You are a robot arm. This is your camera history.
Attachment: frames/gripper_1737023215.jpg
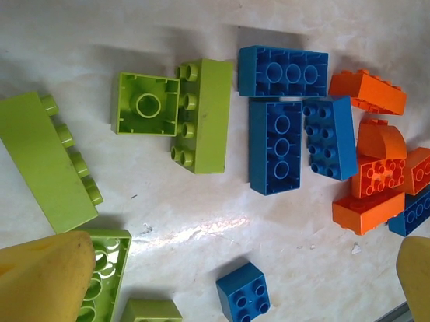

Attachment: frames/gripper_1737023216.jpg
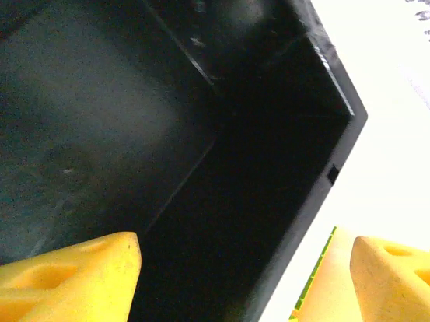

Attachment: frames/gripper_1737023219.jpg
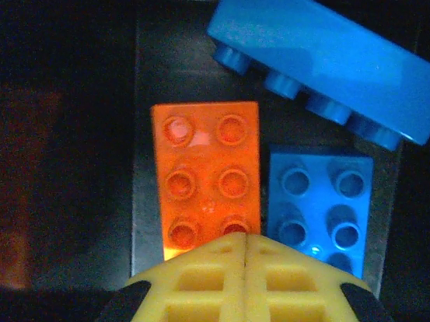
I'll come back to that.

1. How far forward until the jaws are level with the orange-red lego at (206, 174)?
0.3 inches
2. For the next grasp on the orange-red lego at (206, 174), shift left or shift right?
Left
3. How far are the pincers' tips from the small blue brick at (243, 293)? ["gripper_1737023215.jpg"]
5.7 inches
